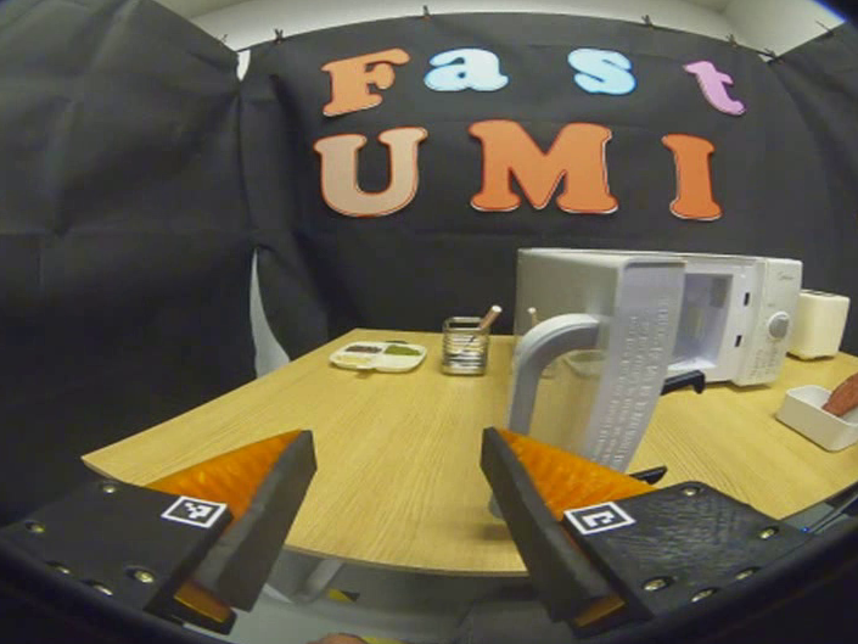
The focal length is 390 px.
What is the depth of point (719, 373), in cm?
44.4
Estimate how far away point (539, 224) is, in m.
0.94
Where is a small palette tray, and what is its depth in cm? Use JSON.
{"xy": [379, 356], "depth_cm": 73.9}
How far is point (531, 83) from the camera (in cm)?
89.9
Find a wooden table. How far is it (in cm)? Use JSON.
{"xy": [371, 448], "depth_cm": 40.8}
